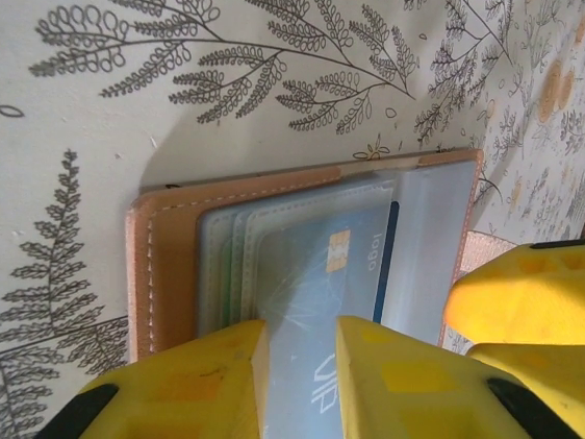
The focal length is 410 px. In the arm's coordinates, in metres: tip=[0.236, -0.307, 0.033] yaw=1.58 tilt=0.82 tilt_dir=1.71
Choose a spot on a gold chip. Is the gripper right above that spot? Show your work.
Gold chip: pixel (339, 251)
Spot straight below the gripper: (278, 323)
Error right in the picture ≈ 0.022 m
Error up in the picture ≈ 0.011 m
Picture right, in the arm's axes = (cos(yaw), sin(yaw)) = (cos(1.58), sin(1.58)) = (-0.009, 1.000)
Picture up, in the arm's axes = (-sin(yaw), cos(yaw)) = (-1.000, -0.009)
Move = error right × picture right + error up × picture up = 0.022 × (-0.009, 1.000) + 0.011 × (-1.000, -0.009) = (-0.011, 0.022) m
Goal = tip + move = (0.236, -0.307) + (-0.011, 0.022) = (0.225, -0.285) m
Distance to move = √((-0.011)² + 0.022²) = 0.025 m
Lined up (within 0.02 m)? 0.025 ≥ 0.02, so no
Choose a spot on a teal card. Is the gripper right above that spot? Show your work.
Teal card: pixel (316, 272)
Spot straight below the gripper: (278, 323)
Error right in the picture ≈ 0.013 m
Error up in the picture ≈ 0.009 m
Picture right, in the arm's axes = (cos(yaw), sin(yaw)) = (cos(1.58), sin(1.58)) = (-0.009, 1.000)
Picture up, in the arm's axes = (-sin(yaw), cos(yaw)) = (-1.000, -0.009)
Move = error right × picture right + error up × picture up = 0.013 × (-0.009, 1.000) + 0.009 × (-1.000, -0.009) = (-0.009, 0.013) m
Goal = tip + move = (0.236, -0.307) + (-0.009, 0.013) = (0.227, -0.294) m
Distance to move = √((-0.009)² + 0.013²) = 0.016 m
Lined up (within 0.02 m)? 0.016 < 0.02, so yes
